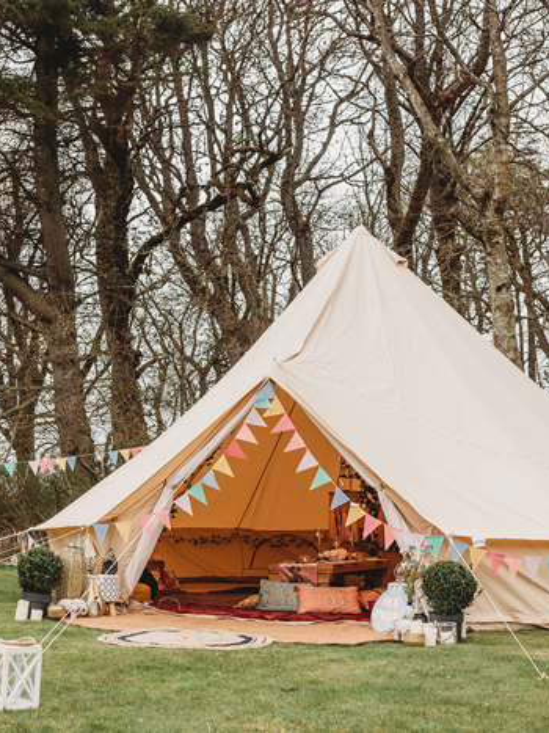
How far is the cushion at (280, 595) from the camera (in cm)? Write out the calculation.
Opposite edges: (258, 595), (298, 595)
True span ≈ 33.5 cm
Apparent span = 298 - 258 = 40 px
Focal length ≈ 1040 px
Distance = focal length * true span / apparent span = 1040 * 33.5 / 40 = 871.0 cm
